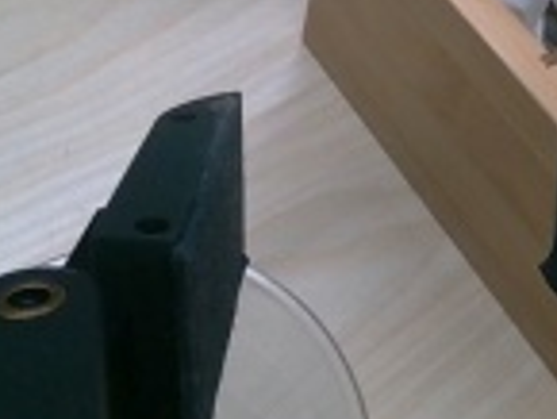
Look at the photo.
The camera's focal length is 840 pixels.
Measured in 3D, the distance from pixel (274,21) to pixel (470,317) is 121 millimeters.
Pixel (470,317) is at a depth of 241 millimeters.
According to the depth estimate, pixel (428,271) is 247 millimeters from the camera.
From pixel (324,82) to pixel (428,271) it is 73 millimeters.
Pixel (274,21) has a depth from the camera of 287 millimeters.
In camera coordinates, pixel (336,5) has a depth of 252 millimeters.
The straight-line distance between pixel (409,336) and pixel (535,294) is 37 millimeters.
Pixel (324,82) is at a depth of 276 millimeters.
